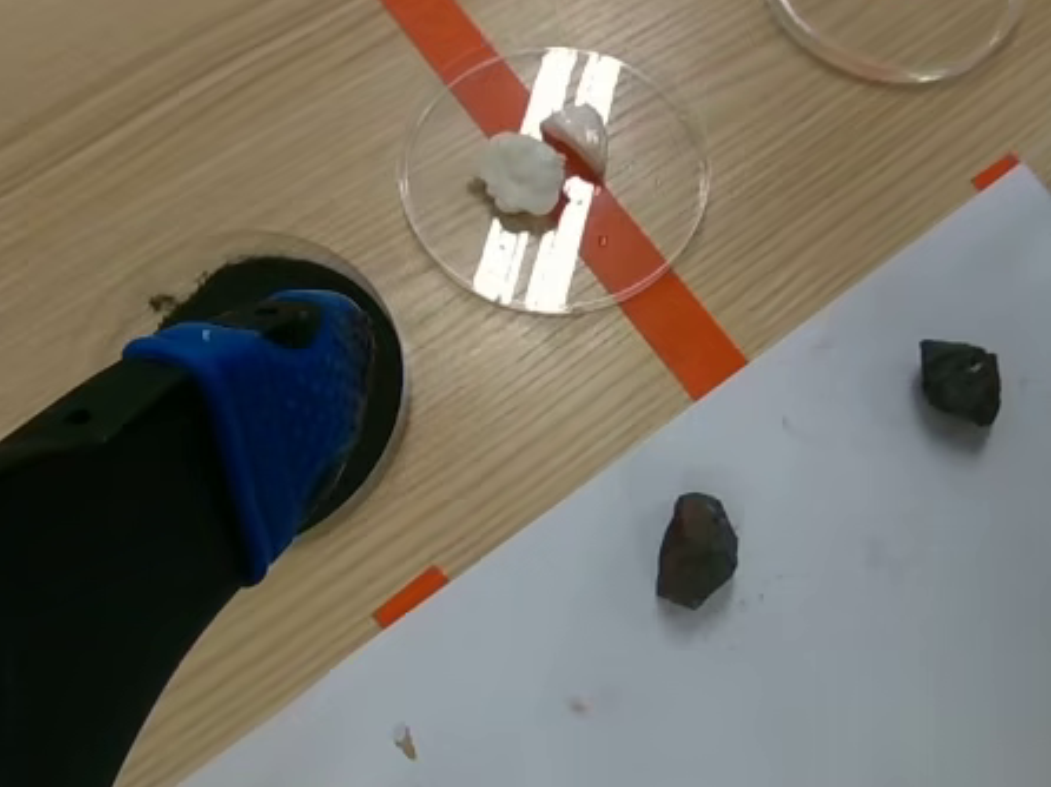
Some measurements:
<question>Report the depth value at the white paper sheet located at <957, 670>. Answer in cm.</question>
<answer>24.1 centimeters</answer>
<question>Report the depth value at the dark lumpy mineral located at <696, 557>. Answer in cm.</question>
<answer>22.7 centimeters</answer>
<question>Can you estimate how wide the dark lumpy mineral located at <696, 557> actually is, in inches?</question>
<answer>0.8 inches</answer>
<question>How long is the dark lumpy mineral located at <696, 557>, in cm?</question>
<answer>2.7 centimeters</answer>
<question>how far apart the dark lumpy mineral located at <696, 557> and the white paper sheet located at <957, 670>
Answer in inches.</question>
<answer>3.1 inches</answer>
